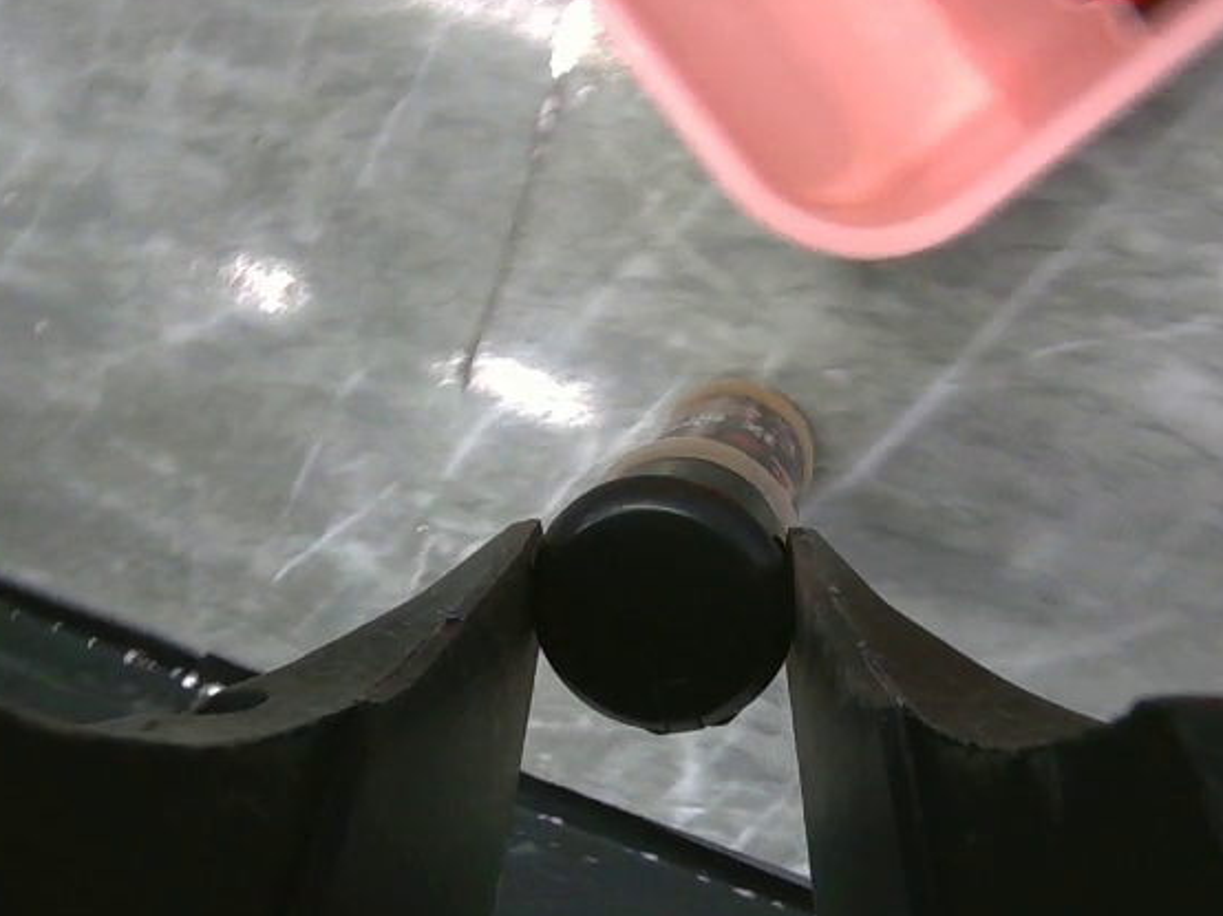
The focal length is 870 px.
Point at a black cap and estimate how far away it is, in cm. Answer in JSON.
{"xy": [663, 568], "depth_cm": 12.7}
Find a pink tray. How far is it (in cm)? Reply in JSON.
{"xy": [875, 76], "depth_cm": 20.9}
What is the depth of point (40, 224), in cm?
24.0
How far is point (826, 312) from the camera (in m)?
0.226
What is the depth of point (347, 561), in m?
0.254
